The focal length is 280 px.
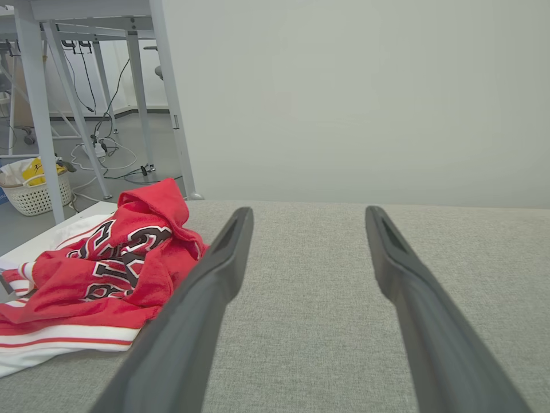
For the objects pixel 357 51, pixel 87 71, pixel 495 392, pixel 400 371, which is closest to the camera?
pixel 495 392

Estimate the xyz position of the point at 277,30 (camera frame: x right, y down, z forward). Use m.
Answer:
(0.005, -0.358, 0.553)

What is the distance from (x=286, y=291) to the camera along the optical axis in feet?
0.962

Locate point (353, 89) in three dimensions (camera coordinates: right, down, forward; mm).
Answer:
(170, -253, 582)

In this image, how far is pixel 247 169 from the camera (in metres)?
0.730

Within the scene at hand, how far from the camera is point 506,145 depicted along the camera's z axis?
1.896ft

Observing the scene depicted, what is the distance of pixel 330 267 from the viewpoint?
0.320m

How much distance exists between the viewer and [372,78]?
563mm

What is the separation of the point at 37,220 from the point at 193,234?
4.138 feet

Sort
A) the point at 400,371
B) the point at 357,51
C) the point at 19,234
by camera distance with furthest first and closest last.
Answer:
the point at 19,234
the point at 357,51
the point at 400,371

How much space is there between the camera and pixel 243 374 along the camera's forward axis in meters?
0.225

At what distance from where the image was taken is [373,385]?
8.21 inches

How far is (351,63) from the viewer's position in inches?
21.90

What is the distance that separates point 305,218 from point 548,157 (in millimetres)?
613

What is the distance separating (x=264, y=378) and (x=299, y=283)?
0.102m

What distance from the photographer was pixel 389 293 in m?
0.081

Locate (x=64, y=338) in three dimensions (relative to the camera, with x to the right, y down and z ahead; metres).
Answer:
(-0.176, 0.110, 0.243)

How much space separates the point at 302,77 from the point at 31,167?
4.496 ft

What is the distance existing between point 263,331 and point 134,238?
0.495 ft

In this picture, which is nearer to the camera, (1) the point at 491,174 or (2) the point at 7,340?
(2) the point at 7,340

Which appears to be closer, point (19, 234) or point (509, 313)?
point (509, 313)

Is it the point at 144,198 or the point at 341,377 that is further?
the point at 144,198

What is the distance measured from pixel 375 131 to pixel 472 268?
0.401 meters
